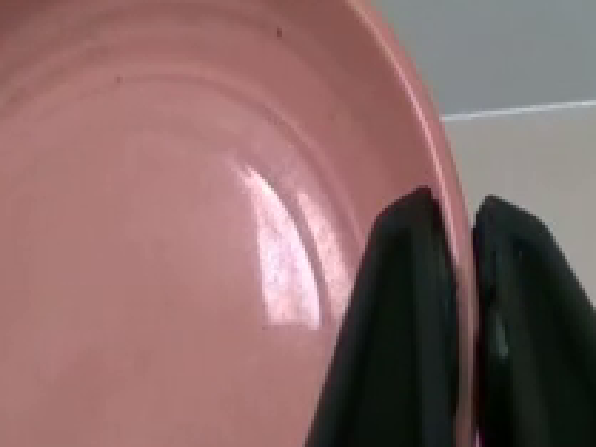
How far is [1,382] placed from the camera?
172mm

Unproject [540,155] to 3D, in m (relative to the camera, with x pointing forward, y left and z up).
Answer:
(0.642, -0.171, 0.047)

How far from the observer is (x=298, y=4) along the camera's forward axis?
14.2 centimetres

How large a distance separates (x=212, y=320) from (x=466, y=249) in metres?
0.06

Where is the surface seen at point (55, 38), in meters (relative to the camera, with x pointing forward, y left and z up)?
(0.175, 0.043, 0.033)

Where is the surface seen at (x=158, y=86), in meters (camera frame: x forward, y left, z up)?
(0.166, 0.024, 0.023)

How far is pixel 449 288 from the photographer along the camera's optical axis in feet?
0.33

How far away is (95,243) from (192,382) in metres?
0.03

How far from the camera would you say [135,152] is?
0.17m

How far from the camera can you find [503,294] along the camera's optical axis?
9.6 cm

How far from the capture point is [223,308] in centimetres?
15.1

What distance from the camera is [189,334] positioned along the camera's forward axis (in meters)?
0.15

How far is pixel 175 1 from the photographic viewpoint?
16.2cm

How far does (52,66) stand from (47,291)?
41mm

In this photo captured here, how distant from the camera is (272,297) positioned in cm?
14.6

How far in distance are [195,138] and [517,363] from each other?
0.09 m

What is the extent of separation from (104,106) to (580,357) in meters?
0.11
